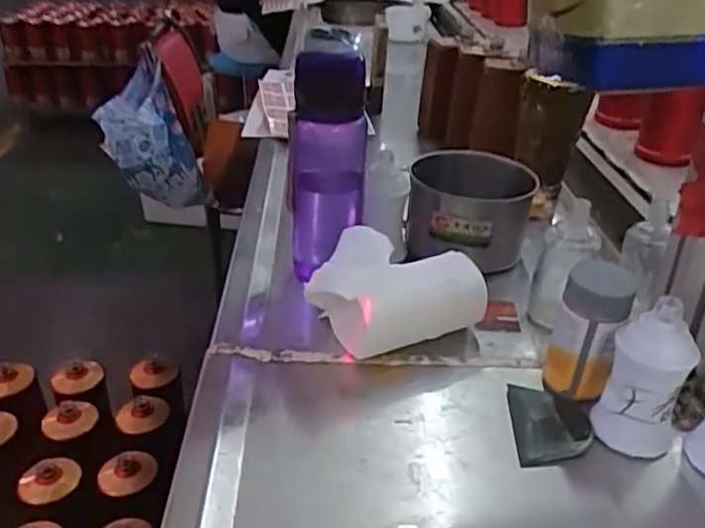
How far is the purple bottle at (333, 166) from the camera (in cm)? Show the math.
Edges: (309, 51), (307, 281)
Actual span ≈ 22.7 cm
Span in pixels = √((309 − 307)² + (281 − 51)²) = 230 px
Focal length ≈ 680 px
Depth = focal length × actual span ÷ span in pixels = 680 × 22.7 ÷ 230 = 67.1 cm
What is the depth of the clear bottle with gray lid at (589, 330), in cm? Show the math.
Edges: (609, 261), (567, 398)
Actual span ≈ 11.4 cm
Span in pixels = √((609 − 567)² + (398 − 261)²) = 143 px
Depth = focal length × actual span ÷ span in pixels = 680 × 11.4 ÷ 143 = 54.2 cm
